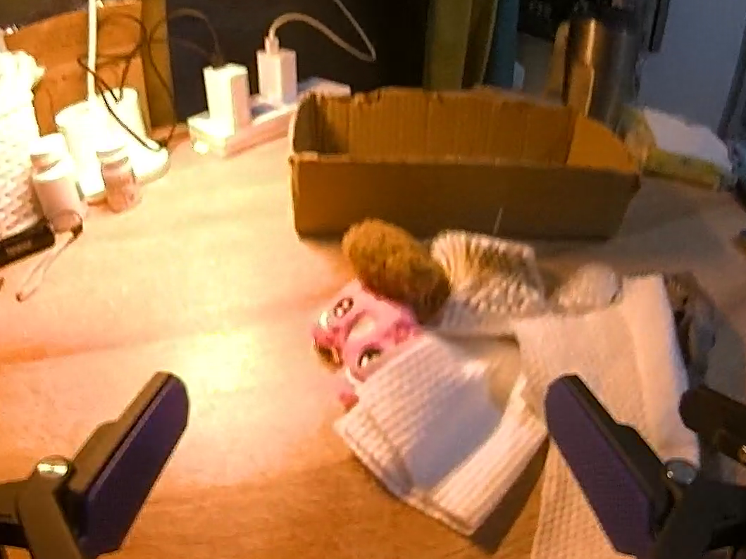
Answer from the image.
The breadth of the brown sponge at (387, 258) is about 3cm.
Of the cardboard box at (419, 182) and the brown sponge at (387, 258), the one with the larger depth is the cardboard box.
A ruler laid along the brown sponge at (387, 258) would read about 6cm.
